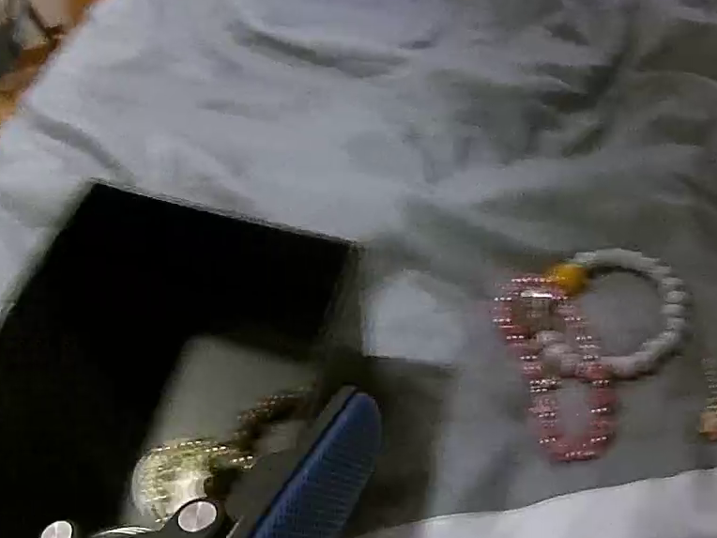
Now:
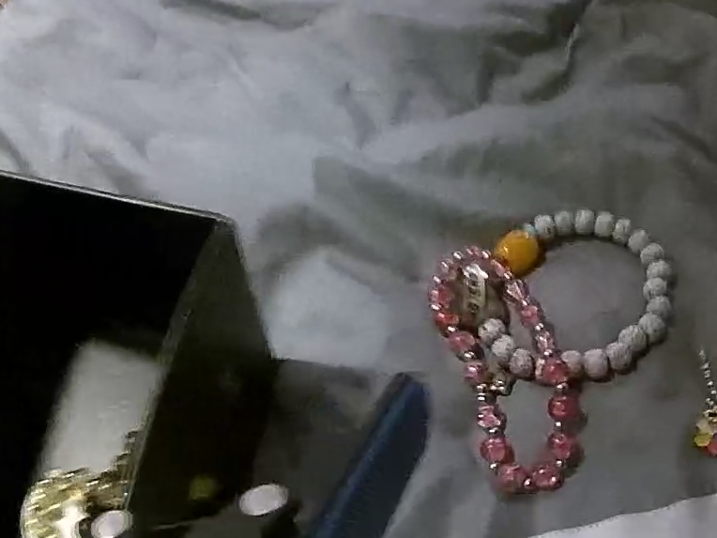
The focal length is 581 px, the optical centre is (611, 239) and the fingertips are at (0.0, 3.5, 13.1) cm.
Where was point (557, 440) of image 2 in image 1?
[595, 423]
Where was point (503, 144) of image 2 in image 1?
[554, 192]
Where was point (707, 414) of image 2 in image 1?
[709, 409]
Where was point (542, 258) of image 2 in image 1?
[584, 285]
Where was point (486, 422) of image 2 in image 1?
[538, 408]
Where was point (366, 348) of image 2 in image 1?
[445, 349]
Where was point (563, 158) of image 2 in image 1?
[603, 205]
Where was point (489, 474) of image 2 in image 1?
[540, 447]
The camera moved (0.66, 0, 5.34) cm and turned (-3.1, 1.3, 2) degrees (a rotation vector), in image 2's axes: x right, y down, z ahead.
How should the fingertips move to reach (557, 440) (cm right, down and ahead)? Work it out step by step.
Match in image 1: (595, 423)
Lens distortion: small
With the camera's turn undone = (595, 423) rotated by (3.1, -1.3, -2) degrees = (588, 390)
Shift in y = 390 - 440 = -50 px
Pixels from centre = 390 - 239 = 151 px
Depth = (focal length · move down - pixels from centre · move ahead) / shift = (581 · 0 - 151 · 5.34) / (-50) = (0 - 806.34) / (-50) = -806.34 / (-50) = 16.1 cm
Right of the camera ≈ -1.6 cm
Down from the camera ≈ 5.8 cm
Offset = (right, down, depth) - fingertips = (-1.6, 5.8, 16.1) - (0.0, 3.5, 13.1) = (-1.6, 2.3, 3.0) cm
Would closing now pinch that exact spot? no
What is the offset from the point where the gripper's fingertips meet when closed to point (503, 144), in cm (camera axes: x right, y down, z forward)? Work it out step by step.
Match in image 1: (554, 192)
Lens distortion: small
With the camera's turn undone = (554, 192) rotated by (3.1, -1.3, -2) degrees = (538, 162)
Shift in x = 538 - 503 = 35 px
Pixels from centre = 538 - 611 = -73 px
Depth = (focal length · move right - pixels from centre · move ahead) / shift = (581 · 0.66 - (-73) · 5.34) / 35 = (383.46 - (-389.82)) / 35 = 773.28 / 35 = 22.1 cm
Right of the camera = (x - centre x) · depth / focal length = (503 - 611) · 22.1 / 581 = -4.1 cm
Down from the camera = (y - centre y) · depth / focal length = (144 - 239) · 22.1 / 581 = -3.6 cm
Offset = (right, down, depth) - fingertips = (-4.1, -3.6, 22.1) - (0.0, 3.5, 13.1) = (-4.1, -7.1, 9.0) cm
Would closing now pinch that exact spot? no
